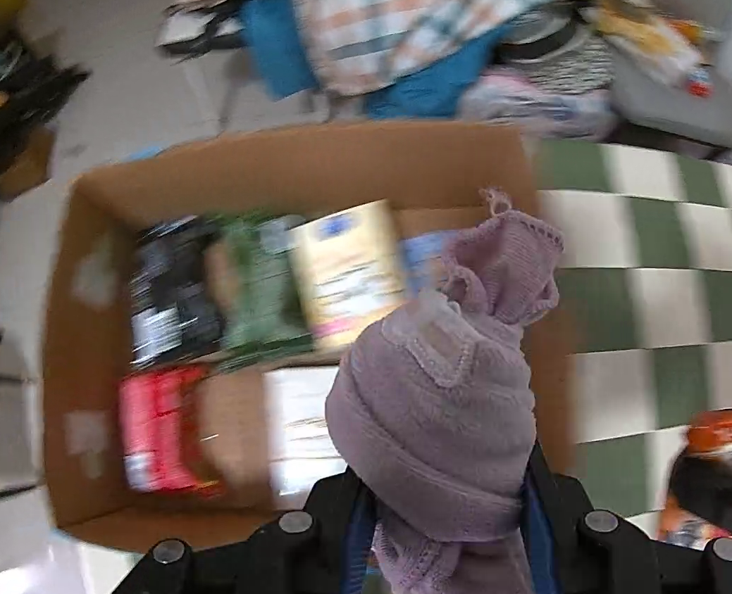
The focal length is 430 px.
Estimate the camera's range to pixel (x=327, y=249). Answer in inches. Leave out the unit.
11.6
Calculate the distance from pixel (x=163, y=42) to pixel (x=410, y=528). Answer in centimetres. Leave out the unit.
109.4
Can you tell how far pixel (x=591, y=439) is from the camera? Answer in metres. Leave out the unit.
0.300
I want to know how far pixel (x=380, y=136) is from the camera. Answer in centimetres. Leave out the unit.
25.7
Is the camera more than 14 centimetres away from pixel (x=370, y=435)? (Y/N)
N
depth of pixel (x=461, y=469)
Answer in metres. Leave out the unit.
0.084
